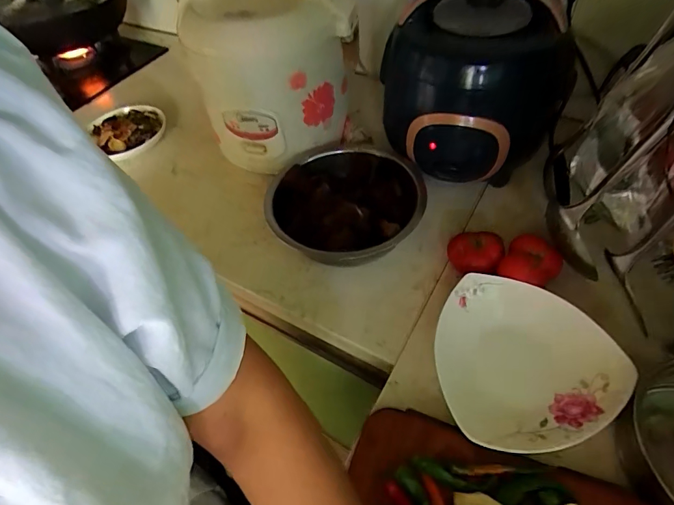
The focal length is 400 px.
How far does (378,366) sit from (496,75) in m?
0.410

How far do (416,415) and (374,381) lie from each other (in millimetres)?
152

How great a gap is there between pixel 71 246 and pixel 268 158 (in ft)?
1.702

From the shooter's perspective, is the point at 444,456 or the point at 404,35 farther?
the point at 404,35

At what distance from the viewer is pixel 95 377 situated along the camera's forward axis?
6.41 inches

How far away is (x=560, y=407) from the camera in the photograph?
420 mm

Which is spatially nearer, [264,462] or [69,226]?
[69,226]

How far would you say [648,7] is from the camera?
2.094 ft

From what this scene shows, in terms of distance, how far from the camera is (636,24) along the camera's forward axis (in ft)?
2.146

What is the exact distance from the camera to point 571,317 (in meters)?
0.453

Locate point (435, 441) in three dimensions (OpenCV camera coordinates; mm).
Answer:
(99, 190, 402)

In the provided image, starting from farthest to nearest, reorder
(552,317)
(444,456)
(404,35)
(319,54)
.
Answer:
(319,54) → (404,35) → (552,317) → (444,456)

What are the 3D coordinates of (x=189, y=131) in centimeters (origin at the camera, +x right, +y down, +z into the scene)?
(-40.7, -33.3, 110.5)

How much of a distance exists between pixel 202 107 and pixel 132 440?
100.4cm

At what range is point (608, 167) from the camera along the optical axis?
42.4cm

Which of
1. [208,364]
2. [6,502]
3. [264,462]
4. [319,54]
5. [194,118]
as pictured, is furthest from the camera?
[194,118]

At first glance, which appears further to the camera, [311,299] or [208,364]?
[311,299]

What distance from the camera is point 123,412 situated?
175 mm

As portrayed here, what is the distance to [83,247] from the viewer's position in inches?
6.08

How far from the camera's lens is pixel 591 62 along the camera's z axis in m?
0.710

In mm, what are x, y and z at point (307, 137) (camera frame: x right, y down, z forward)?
(-46, -179, 625)

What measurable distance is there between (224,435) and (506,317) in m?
0.353

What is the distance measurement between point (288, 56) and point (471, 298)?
402 mm
